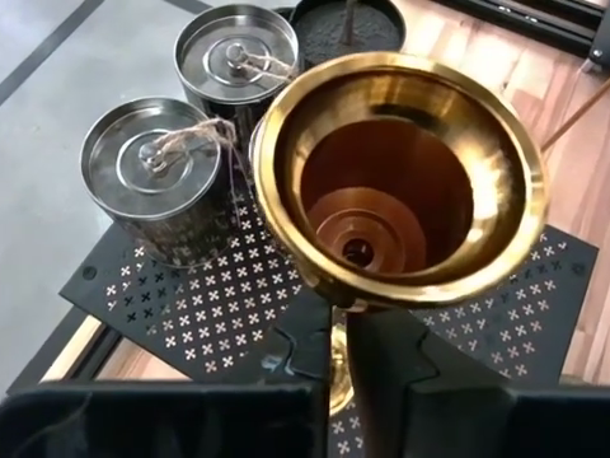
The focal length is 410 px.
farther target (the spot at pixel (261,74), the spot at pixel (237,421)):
spot at pixel (261,74)
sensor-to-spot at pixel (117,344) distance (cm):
41.0
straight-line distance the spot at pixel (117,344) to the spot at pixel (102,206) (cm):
24.7
